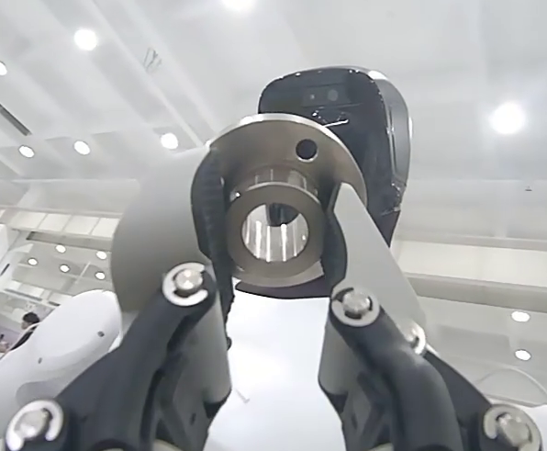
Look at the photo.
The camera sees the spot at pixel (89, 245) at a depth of 7.8 metres.
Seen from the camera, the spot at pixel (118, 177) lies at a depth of 7.5 metres.
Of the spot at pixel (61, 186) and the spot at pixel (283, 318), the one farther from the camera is the spot at pixel (61, 186).
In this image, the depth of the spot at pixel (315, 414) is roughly 0.3 metres.
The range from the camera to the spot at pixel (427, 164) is 5.8 metres.
